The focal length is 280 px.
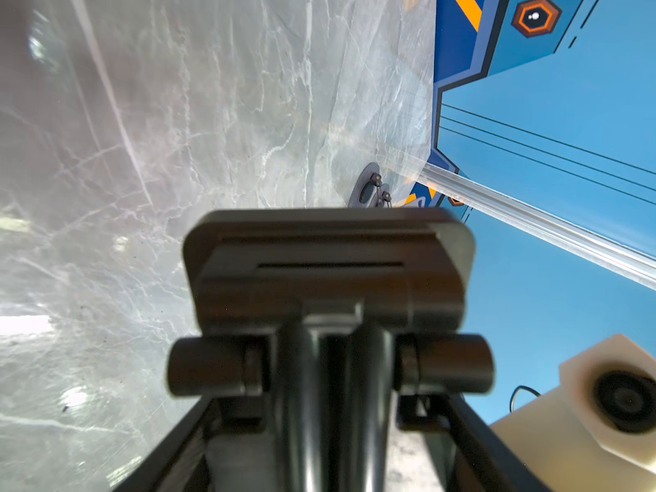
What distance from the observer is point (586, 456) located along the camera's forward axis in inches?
4.07

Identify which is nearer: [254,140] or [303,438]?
[303,438]

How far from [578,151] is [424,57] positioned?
11.10 inches

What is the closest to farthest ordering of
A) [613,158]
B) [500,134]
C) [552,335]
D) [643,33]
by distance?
[643,33], [613,158], [500,134], [552,335]

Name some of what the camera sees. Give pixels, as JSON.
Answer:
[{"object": "phone stand", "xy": [331, 255]}]

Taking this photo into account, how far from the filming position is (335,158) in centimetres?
29.1

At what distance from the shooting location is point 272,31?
0.523 feet

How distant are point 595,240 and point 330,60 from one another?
2.298 ft

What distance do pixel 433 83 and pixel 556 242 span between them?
0.461m

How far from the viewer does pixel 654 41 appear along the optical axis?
0.252 meters

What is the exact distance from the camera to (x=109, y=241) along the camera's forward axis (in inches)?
5.43

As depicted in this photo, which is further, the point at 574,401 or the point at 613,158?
the point at 613,158

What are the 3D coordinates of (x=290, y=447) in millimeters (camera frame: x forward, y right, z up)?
(62, -8, -42)

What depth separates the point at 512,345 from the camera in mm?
642

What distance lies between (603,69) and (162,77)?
434 mm

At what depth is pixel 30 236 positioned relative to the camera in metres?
0.111

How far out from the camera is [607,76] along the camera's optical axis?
0.302m

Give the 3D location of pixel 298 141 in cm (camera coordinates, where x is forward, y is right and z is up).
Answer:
(22.5, -2.4, 8.1)
